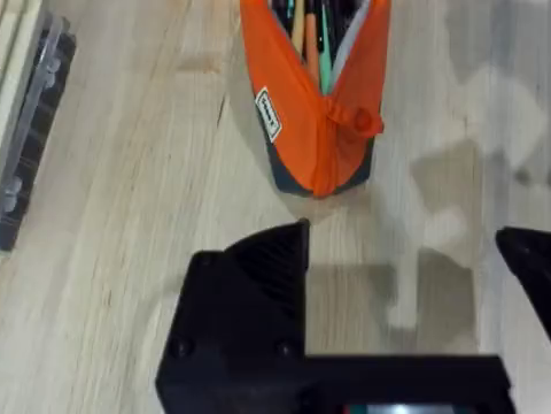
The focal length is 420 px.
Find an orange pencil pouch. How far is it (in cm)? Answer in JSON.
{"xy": [321, 127], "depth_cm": 26.8}
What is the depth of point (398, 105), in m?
0.367
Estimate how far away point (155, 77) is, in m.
0.367
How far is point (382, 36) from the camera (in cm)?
30.3
